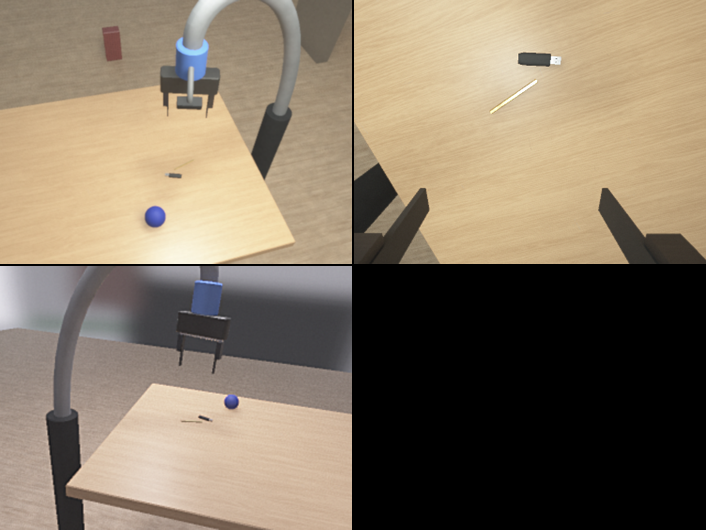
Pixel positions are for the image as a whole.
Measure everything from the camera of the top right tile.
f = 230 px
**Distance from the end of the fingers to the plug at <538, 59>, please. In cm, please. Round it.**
about 19 centimeters

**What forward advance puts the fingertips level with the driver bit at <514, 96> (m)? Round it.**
about 0.18 meters

